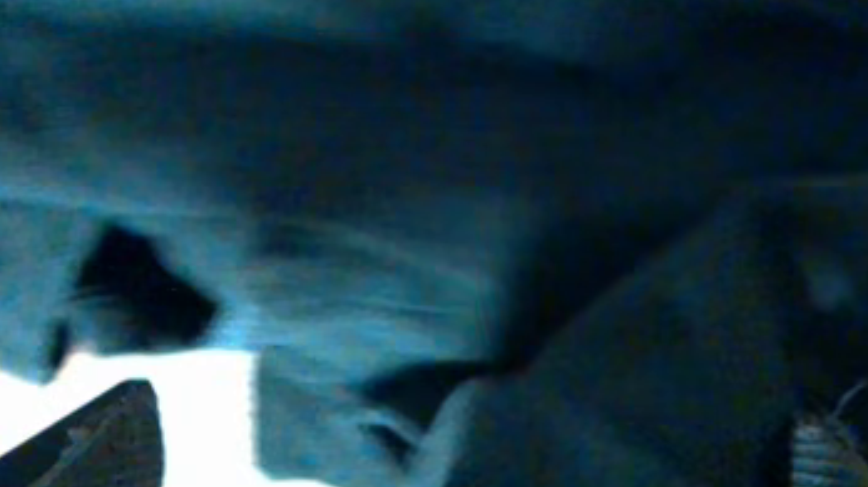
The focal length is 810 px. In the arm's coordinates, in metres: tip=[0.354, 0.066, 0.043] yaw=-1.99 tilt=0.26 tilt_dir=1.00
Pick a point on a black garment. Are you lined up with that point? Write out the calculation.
Black garment: at (451, 90)
Going straight down, the gripper lands at: (547, 232)
Offset right in the image ≈ -0.013 m
Offset up in the image ≈ 0.030 m
Image right, in the arm's axes = (cos(yaw), sin(yaw)) = (cos(-1.99), sin(-1.99)) = (-0.407, -0.913)
Image up, in the arm's axes = (-sin(yaw), cos(yaw)) = (0.913, -0.407)
Move = offset right · image right + offset up · image up = -0.013 · (-0.407, -0.913) + 0.030 · (0.913, -0.407) = (0.033, 0.000) m
New position = tip + move = (0.354, 0.066) + (0.033, 0.000) = (0.387, 0.066) m
Distance to move = √(0.033² + 0.000²) = 0.033 m
Lined up (within 0.02 m)? 0.033 ≥ 0.02, so no
